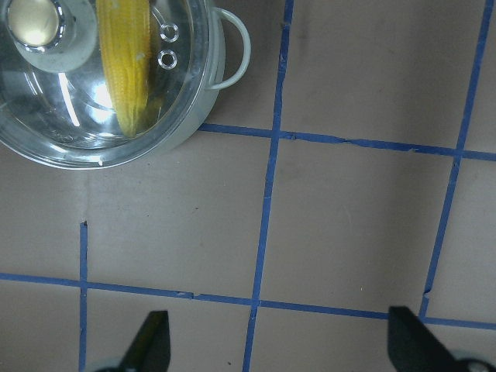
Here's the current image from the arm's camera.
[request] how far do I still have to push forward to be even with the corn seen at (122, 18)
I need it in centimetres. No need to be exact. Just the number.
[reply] 18
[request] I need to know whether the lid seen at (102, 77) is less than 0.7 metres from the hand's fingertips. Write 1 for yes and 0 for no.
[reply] 1
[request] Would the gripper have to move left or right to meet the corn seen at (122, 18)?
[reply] left
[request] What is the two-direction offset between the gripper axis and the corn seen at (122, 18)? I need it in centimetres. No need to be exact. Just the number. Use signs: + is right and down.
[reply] [-13, -19]
